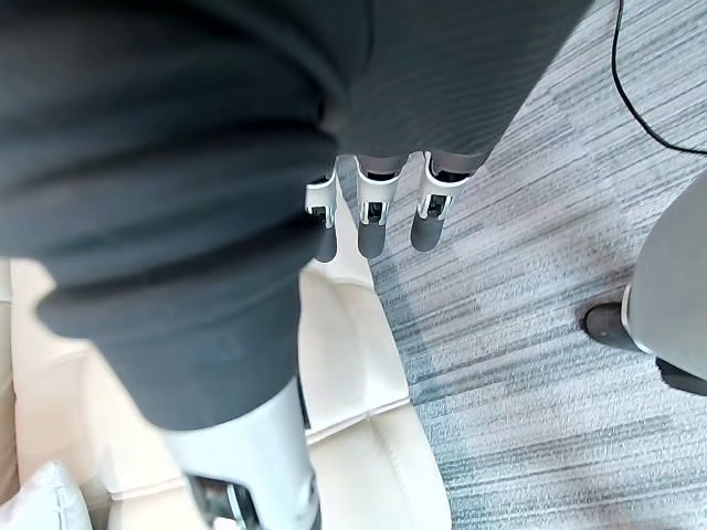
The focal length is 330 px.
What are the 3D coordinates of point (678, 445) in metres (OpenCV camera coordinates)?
(0.451, 0.228, 0.443)

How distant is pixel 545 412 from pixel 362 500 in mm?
342

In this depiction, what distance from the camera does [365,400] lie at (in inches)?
16.45

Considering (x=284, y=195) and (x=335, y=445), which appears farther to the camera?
(x=335, y=445)

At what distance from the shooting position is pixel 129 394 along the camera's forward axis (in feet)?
0.216

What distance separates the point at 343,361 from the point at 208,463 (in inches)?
13.81

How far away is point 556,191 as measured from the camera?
537 millimetres

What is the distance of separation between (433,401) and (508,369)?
0.139m

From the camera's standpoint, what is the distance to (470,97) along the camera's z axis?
2.72 inches

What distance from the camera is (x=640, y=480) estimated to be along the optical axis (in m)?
0.459

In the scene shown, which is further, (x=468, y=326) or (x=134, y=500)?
(x=468, y=326)

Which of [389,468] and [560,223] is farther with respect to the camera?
[560,223]

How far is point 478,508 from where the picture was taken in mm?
546

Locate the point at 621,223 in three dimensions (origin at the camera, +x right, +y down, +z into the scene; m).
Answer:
(0.406, -0.080, 0.493)

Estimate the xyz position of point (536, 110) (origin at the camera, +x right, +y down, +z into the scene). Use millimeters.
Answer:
(319, -280, 561)

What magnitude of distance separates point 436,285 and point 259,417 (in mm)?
575

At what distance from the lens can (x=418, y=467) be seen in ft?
1.473

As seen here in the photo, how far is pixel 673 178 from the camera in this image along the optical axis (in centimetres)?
46.7

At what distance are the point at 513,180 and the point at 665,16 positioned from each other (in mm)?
317

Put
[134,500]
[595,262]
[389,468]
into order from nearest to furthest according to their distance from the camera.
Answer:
[134,500] → [389,468] → [595,262]

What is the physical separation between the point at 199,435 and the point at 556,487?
0.626 m

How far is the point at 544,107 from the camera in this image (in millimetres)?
556

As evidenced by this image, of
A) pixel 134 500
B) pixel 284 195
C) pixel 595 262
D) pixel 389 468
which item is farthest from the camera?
pixel 595 262
